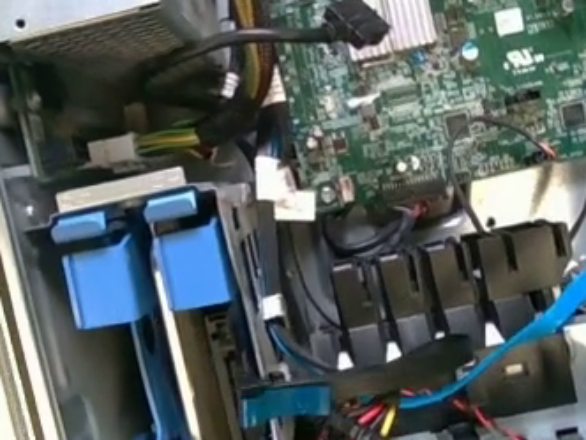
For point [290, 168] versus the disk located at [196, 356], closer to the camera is the disk located at [196, 356].
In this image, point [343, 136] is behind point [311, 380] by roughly 16.6 cm.
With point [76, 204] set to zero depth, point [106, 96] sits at 8.5 cm.
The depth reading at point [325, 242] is 37.2 cm.
